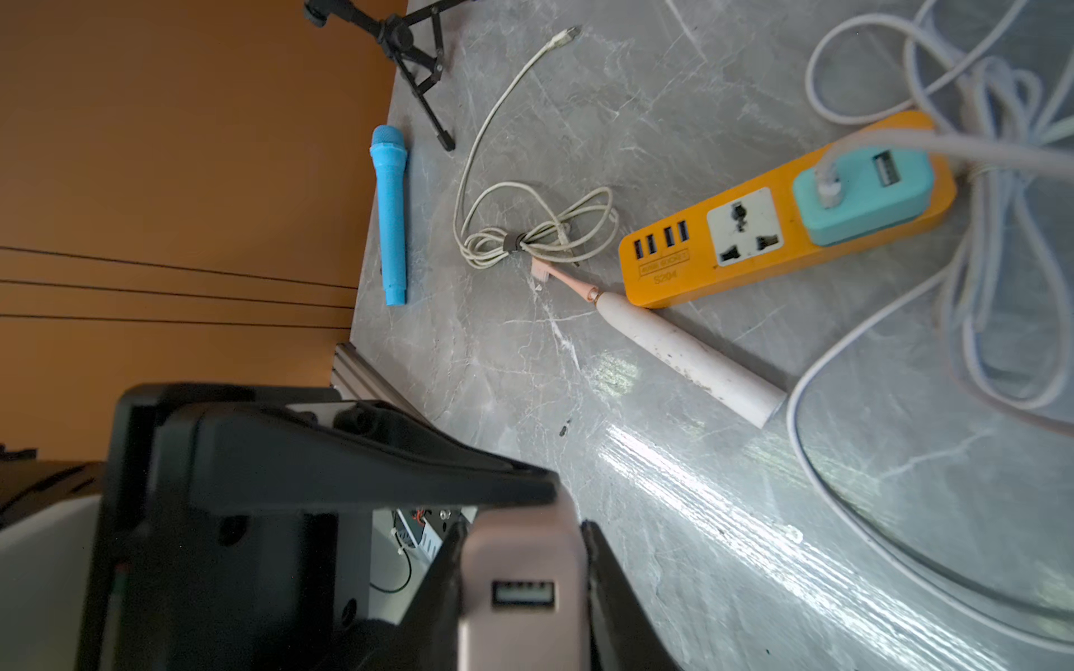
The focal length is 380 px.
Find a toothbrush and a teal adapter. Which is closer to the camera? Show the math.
Toothbrush: at (736, 387), depth ~ 22.6 cm
Teal adapter: at (885, 178), depth ~ 14.6 cm
Comparison: 14.6 < 22.6
Answer: teal adapter
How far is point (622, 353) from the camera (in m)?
0.303
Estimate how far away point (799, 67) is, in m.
0.230
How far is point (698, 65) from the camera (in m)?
0.271
